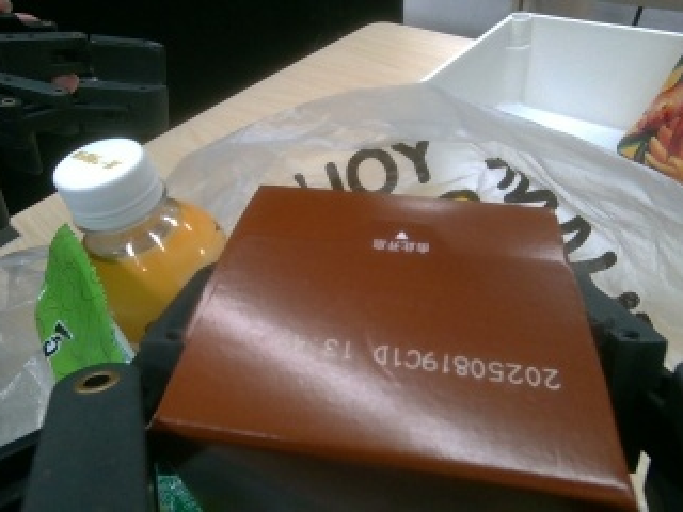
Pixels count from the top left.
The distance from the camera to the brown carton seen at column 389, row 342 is 7.1 cm.
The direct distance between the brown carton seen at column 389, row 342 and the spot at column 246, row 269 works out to 2.9 cm.
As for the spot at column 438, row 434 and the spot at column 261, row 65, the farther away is the spot at column 261, row 65.
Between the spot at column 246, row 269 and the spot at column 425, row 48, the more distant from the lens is the spot at column 425, row 48.
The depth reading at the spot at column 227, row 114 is 51.1 cm.
